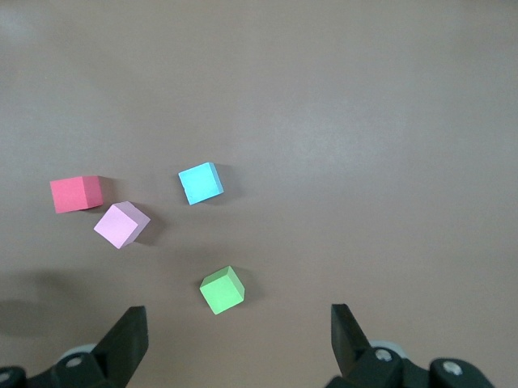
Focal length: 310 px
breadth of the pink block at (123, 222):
2.8 inches
